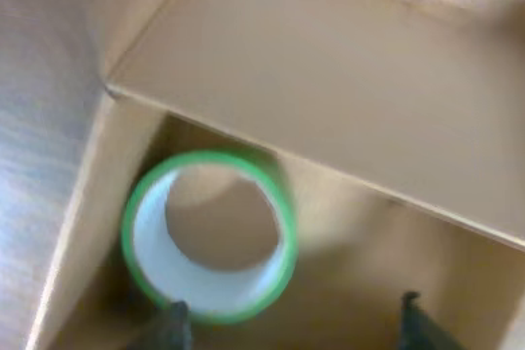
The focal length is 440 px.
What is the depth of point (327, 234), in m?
0.26
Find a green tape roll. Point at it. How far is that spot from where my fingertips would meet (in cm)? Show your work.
Where the fingertips would meet: pixel (294, 323), depth ≈ 9.5 cm
Green tape roll: pixel (225, 296), depth ≈ 24.0 cm
Forward = object depth − fingertip depth = 24.0 − 9.5 = 14.5 cm
Right of the fingertips ≈ -3.8 cm
Down from the fingertips ≈ 3.9 cm
Distance = √(forward² + right² + down²) = √(14.5² + (-3.8)² + 3.9²) = 15.5 cm
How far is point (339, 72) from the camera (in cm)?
18.0
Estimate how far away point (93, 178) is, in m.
0.17
